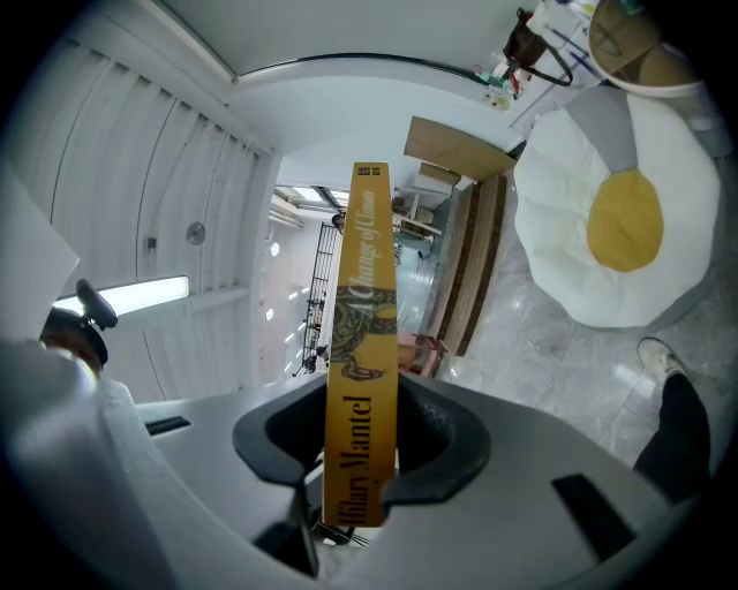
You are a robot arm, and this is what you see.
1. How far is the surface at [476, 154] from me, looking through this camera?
1250 mm from the camera.
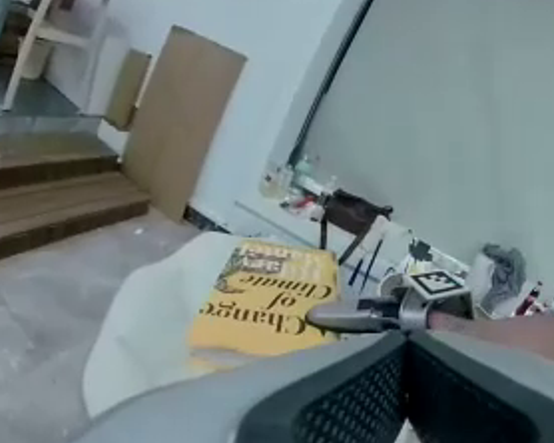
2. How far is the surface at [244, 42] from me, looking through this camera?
1586 mm from the camera.
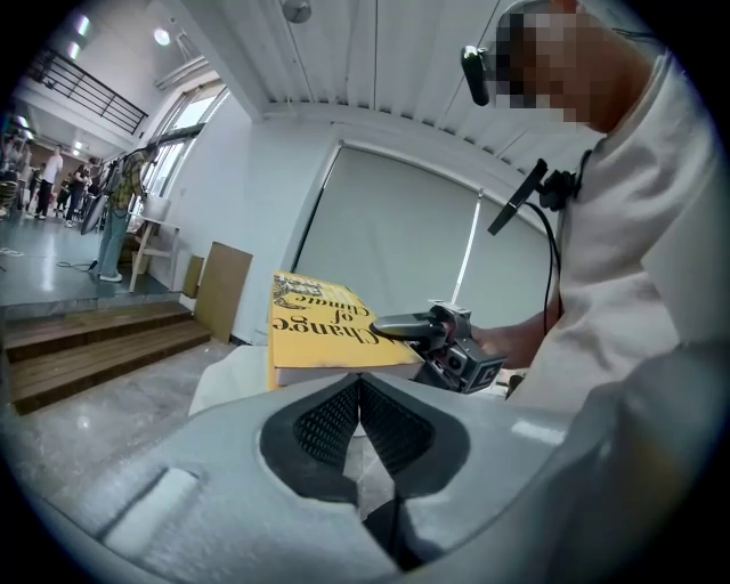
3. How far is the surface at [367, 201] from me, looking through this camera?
1780 mm from the camera.
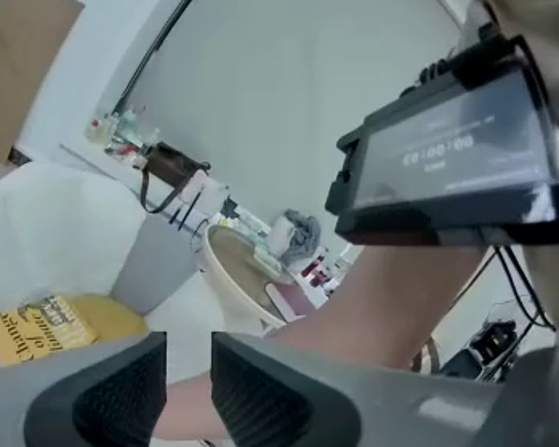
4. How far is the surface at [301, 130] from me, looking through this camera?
1459 mm from the camera.
